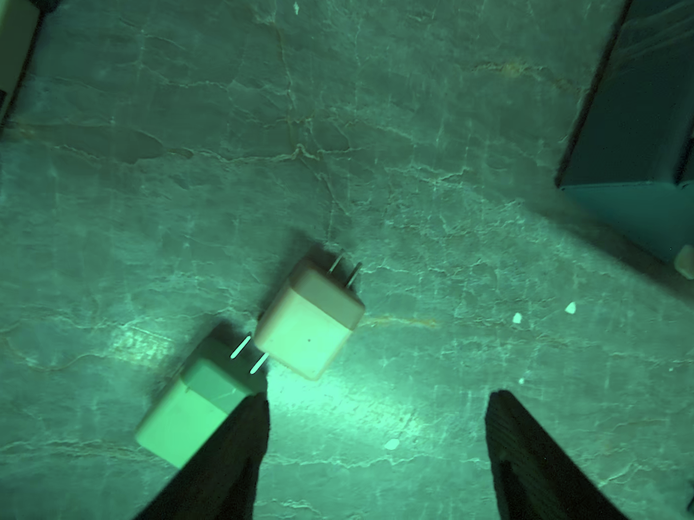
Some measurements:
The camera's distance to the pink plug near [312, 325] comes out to 172 mm.
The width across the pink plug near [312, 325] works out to 43 mm.
